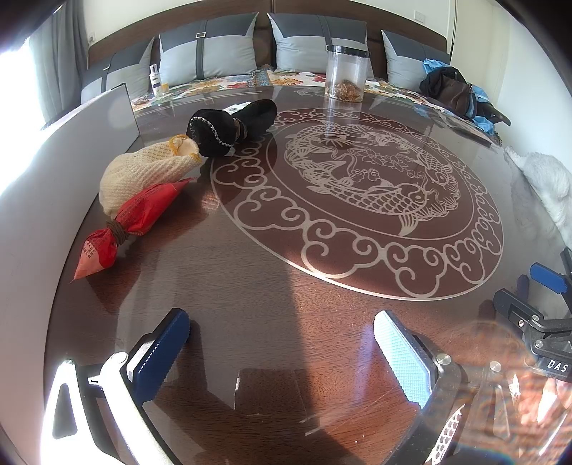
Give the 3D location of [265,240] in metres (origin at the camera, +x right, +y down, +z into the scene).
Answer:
(-0.010, -0.005, 0.147)

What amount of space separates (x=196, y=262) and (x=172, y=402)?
8.9 centimetres

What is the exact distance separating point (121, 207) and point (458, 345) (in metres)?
0.255

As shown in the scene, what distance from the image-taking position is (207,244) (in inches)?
5.71

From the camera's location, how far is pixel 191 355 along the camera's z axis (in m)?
0.102

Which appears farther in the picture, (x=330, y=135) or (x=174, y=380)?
(x=330, y=135)

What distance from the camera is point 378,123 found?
28.5cm

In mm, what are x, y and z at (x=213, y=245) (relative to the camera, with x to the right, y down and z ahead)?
(-45, -2, 145)

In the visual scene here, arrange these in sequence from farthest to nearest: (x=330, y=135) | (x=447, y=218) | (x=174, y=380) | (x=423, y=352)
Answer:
(x=330, y=135) → (x=447, y=218) → (x=174, y=380) → (x=423, y=352)

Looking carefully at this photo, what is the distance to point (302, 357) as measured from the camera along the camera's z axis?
10.3 cm

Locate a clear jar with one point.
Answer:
[346, 72]

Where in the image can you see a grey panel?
[32,200]

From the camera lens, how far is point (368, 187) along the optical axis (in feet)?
0.597

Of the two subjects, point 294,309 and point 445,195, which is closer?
point 294,309

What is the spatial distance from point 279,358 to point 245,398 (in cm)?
2.8

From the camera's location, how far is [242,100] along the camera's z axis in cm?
34.1

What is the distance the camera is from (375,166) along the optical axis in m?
0.204

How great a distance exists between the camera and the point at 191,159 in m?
0.163

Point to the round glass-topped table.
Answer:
(272, 272)

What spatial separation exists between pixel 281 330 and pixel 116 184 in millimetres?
164

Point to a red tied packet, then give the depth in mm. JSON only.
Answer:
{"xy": [125, 224], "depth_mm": 130}
